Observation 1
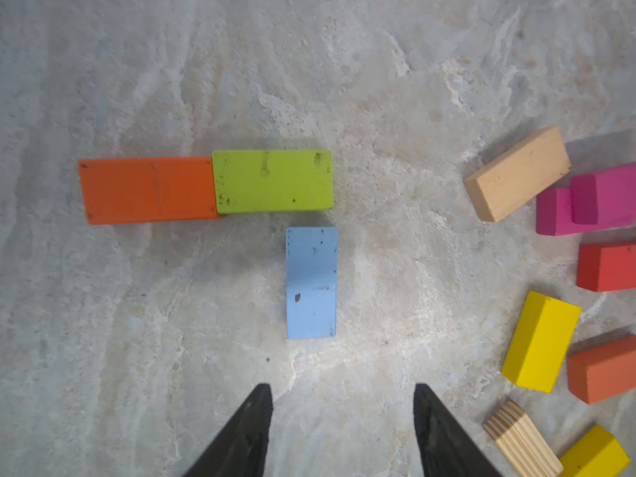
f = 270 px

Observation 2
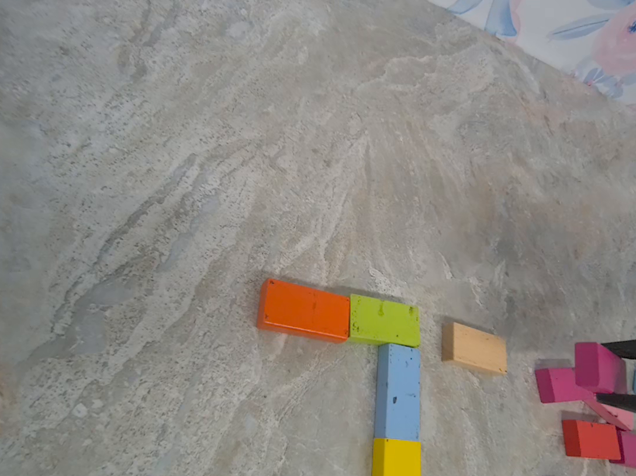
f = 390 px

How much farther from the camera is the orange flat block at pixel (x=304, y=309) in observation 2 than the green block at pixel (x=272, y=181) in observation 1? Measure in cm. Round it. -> 12
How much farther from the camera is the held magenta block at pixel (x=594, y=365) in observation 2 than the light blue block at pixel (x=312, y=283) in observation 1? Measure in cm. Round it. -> 12
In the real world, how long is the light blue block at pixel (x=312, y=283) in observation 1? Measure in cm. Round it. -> 6
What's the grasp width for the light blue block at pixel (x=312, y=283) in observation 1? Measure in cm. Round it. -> 3
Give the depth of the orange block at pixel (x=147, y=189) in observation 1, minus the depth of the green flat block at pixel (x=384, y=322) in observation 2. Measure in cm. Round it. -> -15
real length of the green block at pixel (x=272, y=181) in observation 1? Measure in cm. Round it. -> 6
